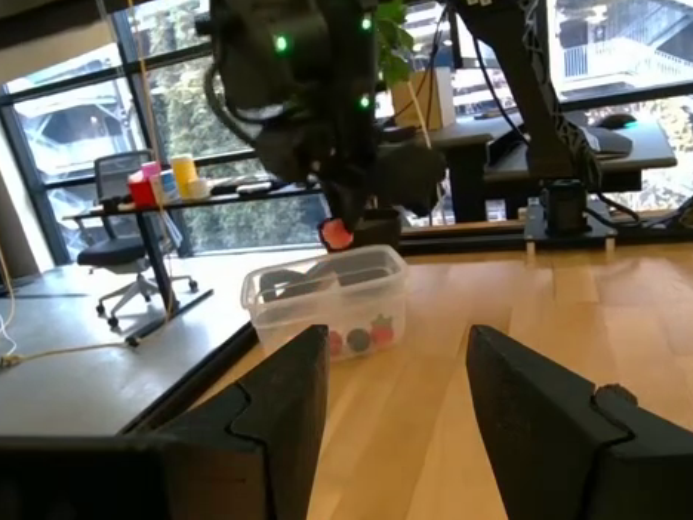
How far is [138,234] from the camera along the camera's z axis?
319.9cm

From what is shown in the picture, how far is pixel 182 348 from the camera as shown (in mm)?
2556

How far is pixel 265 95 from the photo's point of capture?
34.6 centimetres

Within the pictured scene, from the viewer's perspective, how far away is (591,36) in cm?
240.2

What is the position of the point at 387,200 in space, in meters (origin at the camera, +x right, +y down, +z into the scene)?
(0.035, -0.051, 0.414)

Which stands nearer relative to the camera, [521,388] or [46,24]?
[521,388]

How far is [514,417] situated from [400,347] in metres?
0.439

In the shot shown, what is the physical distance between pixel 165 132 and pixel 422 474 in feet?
11.979

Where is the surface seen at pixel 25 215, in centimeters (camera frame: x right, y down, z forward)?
(-261.9, -36.2, 395.6)

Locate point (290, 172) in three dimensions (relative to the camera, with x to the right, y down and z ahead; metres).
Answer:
(-0.044, -0.070, 0.388)

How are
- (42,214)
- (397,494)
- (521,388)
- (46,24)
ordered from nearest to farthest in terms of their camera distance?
(521,388) < (397,494) < (46,24) < (42,214)

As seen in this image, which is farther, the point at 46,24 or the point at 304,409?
the point at 46,24

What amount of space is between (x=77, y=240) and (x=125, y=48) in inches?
64.08

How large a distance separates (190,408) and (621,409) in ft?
1.511

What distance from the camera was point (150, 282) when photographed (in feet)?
10.744

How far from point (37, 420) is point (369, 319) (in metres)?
2.225

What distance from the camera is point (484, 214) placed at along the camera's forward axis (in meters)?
1.048

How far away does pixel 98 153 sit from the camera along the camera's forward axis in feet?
12.342

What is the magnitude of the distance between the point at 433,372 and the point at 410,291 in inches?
8.45

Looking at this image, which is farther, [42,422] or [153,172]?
[153,172]

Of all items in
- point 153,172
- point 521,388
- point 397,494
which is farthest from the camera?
point 153,172

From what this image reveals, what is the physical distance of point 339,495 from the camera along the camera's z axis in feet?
1.078

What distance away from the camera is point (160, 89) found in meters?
3.456
